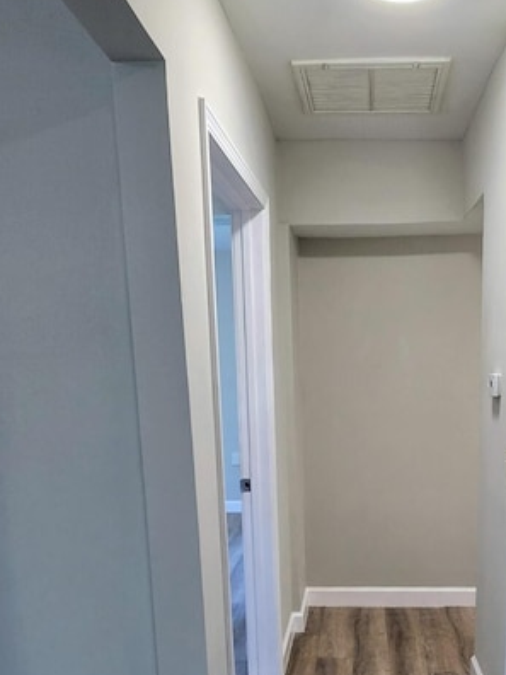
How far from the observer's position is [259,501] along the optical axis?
98.7 inches

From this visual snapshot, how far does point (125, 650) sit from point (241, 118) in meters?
1.79

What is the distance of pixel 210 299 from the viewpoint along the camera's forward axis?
70.2 inches

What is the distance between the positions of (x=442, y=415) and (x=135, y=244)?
2284 millimetres

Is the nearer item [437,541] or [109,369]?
[109,369]

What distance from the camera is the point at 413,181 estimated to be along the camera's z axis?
298cm

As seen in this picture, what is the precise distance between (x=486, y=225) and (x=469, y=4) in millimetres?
760

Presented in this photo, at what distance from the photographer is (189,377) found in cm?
150

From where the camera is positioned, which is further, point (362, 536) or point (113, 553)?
point (362, 536)

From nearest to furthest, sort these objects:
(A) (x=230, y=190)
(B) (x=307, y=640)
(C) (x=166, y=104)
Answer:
(C) (x=166, y=104) < (A) (x=230, y=190) < (B) (x=307, y=640)

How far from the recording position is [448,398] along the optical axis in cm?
323

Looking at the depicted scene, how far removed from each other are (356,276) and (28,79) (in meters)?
2.05

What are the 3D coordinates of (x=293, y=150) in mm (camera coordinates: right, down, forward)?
(235, -861, 3120)

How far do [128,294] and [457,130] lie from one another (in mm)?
2024

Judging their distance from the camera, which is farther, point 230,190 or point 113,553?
point 230,190

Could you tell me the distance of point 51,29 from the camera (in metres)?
1.68

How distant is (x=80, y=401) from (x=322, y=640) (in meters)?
2.05

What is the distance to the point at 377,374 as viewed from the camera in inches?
131

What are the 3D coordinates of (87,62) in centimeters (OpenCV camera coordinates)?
(-36, -61, 165)

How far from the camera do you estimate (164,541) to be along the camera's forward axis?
1.48m

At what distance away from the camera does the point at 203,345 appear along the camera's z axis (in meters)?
1.67

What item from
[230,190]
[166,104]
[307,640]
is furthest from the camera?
[307,640]

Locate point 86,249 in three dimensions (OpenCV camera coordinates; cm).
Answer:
(-40, -19, 163)
